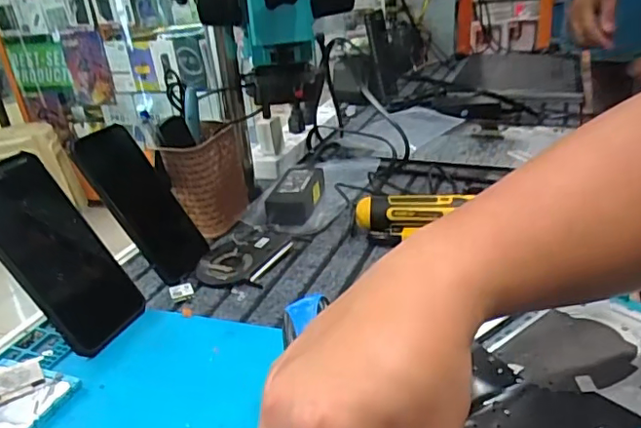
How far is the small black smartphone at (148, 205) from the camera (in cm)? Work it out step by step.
Edges: (89, 133), (191, 274)
Physical size across the view ≈ 17.3 cm
Size in pixels = √((191 − 89)² + (274 − 133)²) = 174 px
Focal length ≈ 560 px
Depth = focal length × physical size ÷ size in pixels = 560 × 17.3 ÷ 174 = 55.7 cm
